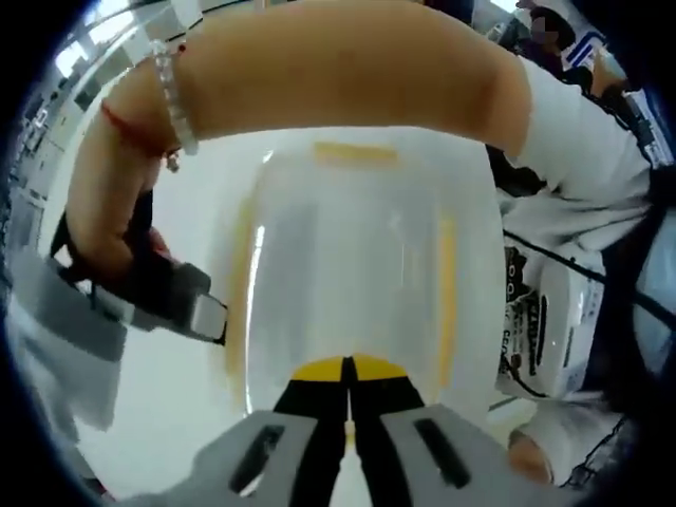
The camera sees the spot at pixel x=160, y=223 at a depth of 208 mm.
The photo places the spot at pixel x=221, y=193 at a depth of 221 mm.
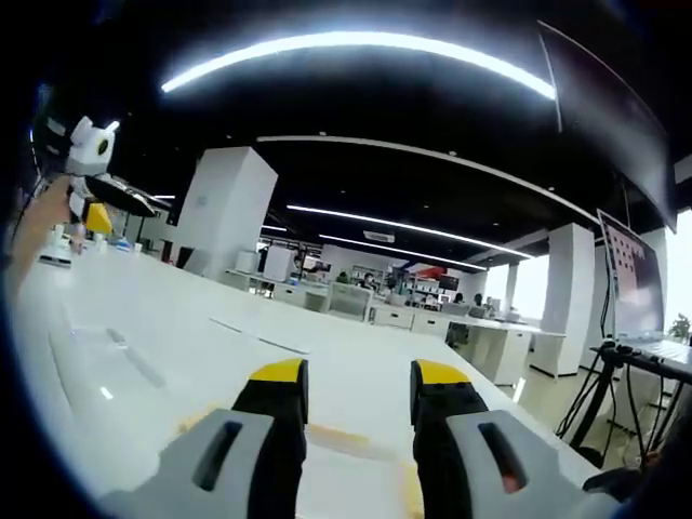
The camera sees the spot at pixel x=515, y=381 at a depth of 2132 mm.
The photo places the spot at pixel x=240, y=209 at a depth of 3014 mm.
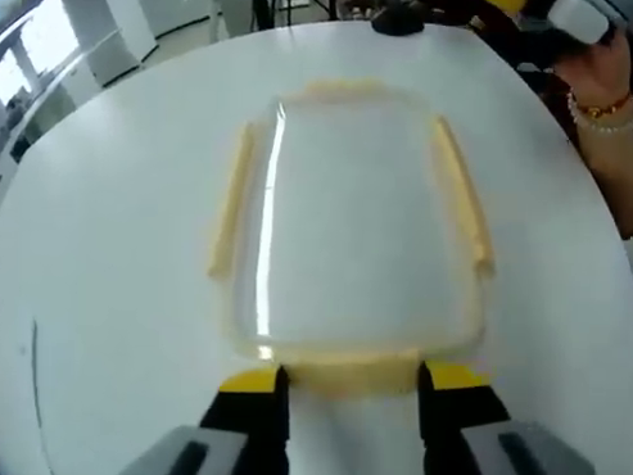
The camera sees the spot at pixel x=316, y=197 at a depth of 164 mm.
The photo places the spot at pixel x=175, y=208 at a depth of 178 mm.
